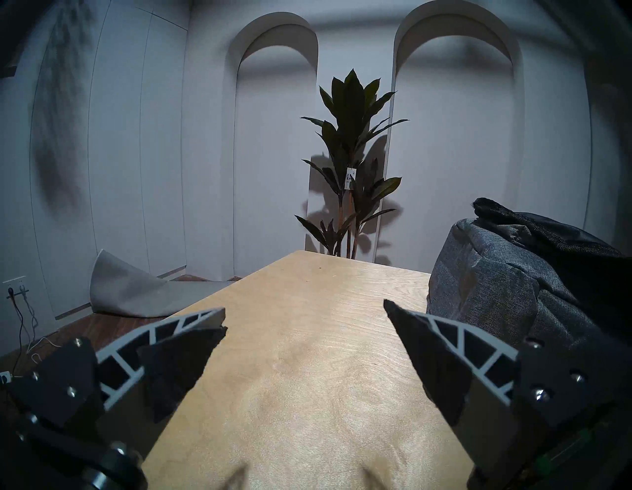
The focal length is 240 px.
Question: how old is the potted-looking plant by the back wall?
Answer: Can't tell the plant's age from a photo.

Question: What's the z-distance of point x=167, y=267 from the camera, in centimeters? Number only.
Answer: 207

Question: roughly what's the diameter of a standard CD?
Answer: A standard CD is 12 cm across.

Question: Say the depth of point x=365, y=163. Give it in centimeters. Number only.
Answer: 150

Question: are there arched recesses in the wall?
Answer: Yes, the back wall has two arched recesses.

Question: How far are point x=321, y=30 and point x=476, y=68 from each other, in centimeters? Number only.
Answer: 105

Question: Need depth of the bag @ x=496, y=273 from the camera. Give it in centimeters. Number only.
Answer: 17

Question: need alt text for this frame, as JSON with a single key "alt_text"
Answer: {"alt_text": "Wide-angle view between two gripper fingers over a light wooden tabletop, with a dark grey fabric item on the right and a leafy plant against a white wall with arched niches."}

